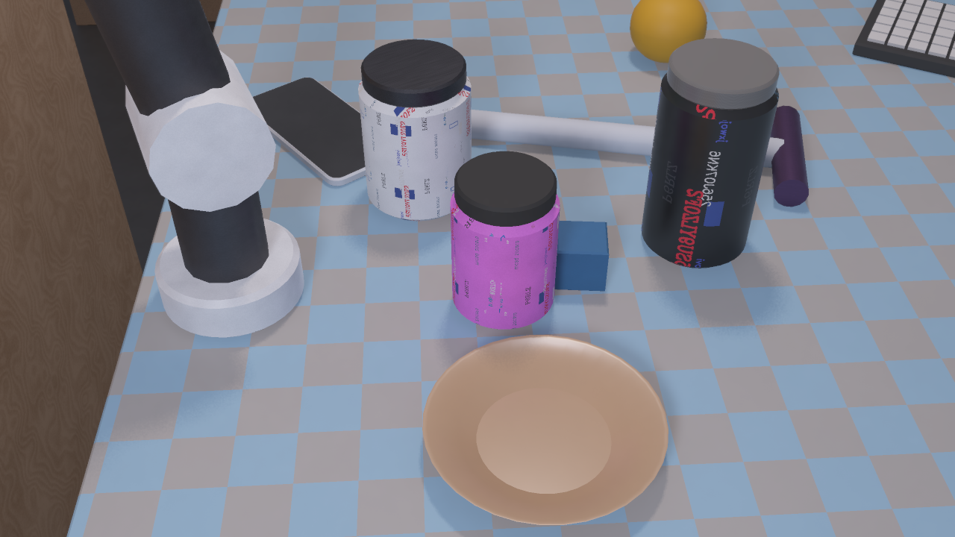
depth of the phone at <316, 129> relative to the jar at <709, 151>, how much more
Use inches. Round it. 8
Compare the depth of the hammer at <641, 139> and the block at <582, 256>. Which is farther? hammer
how far the phone at <316, 129> from the jar at <709, 151>
Use inches. Round it. 14
Tell me how far into the scene the spot at <151, 38> sits, measured from the camera. Use inches. Round it. 22
Find out if the spot at <581, 462> is farther than 13 inches from the camera Yep
Does the spot at <863, 341> lie farther from the camera than the spot at <897, 27>? Nope
Tell me the distance between the camera and the spot at <217, 171>. Use inches. Round it. 24
Quick check: how far is the block at <582, 256> from the hammer at <641, 139>, in inches? Round it. 7
